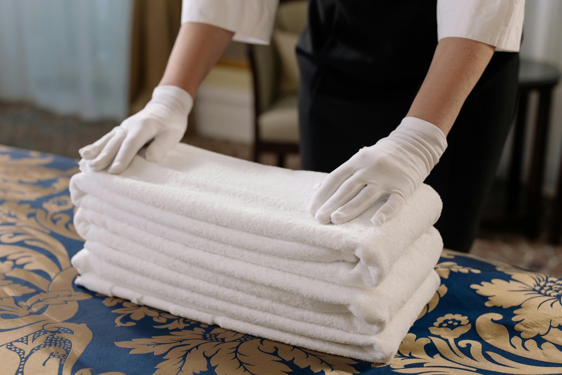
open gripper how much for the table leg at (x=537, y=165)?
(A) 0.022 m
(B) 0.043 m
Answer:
B
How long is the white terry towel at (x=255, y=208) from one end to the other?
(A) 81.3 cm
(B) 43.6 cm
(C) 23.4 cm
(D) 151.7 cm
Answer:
B
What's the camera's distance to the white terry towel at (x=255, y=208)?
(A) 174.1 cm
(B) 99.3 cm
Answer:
B
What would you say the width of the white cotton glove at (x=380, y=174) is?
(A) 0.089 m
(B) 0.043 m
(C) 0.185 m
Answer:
A
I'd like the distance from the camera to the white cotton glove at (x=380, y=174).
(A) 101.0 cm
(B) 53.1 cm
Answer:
A
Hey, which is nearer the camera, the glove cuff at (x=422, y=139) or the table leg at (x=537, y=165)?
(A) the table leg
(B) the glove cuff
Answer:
B
